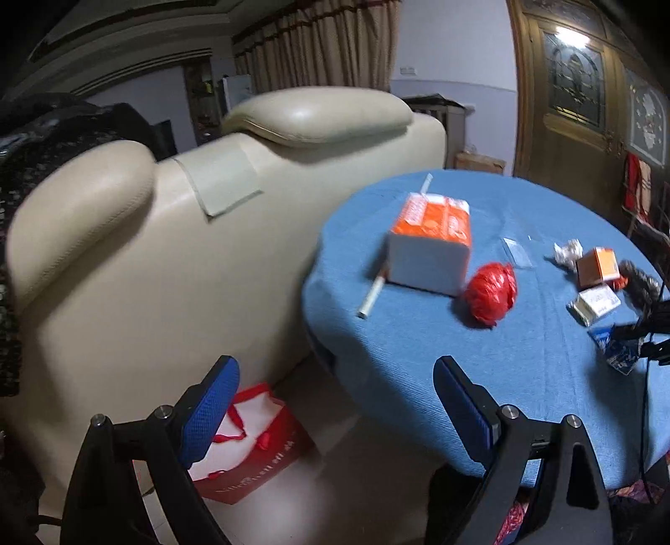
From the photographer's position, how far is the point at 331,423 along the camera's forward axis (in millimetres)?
764

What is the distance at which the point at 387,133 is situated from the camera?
0.635m

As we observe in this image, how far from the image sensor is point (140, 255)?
1.001 ft

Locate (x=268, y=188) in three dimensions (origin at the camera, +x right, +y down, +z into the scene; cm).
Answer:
(-12.2, -18.6, 44.1)

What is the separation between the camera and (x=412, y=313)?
0.948 feet

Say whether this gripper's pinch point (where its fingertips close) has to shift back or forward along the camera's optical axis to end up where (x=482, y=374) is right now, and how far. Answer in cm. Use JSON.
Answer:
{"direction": "forward", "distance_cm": 8.4}

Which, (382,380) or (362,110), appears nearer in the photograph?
(382,380)

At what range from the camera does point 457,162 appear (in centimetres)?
200.5

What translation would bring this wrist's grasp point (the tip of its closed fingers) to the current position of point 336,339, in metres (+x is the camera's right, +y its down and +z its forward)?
(0.002, 0.028, 0.180)

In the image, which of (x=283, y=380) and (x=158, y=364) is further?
(x=283, y=380)

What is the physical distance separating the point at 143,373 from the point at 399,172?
84.8 cm

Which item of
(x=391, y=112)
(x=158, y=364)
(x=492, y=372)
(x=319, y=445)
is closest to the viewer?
(x=492, y=372)

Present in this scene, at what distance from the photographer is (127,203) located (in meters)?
0.243

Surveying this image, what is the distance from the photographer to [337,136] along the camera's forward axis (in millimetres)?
481

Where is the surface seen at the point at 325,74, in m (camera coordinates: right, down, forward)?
(-0.122, -2.842, 2.550)

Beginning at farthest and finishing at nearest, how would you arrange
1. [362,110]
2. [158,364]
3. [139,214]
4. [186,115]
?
[186,115] > [362,110] > [158,364] > [139,214]

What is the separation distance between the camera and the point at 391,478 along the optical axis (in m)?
0.599

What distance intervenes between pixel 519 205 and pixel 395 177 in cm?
35.7

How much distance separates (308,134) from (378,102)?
0.283 meters

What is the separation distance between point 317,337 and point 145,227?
306mm

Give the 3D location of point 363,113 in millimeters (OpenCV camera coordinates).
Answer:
(69, -411, 504)

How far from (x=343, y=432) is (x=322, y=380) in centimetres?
21.3

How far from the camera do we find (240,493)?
530mm

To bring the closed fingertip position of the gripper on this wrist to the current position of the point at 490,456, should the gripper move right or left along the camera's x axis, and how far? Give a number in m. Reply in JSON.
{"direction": "right", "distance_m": 0.048}

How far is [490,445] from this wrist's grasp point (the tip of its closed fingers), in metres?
0.088

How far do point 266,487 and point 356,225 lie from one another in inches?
30.58
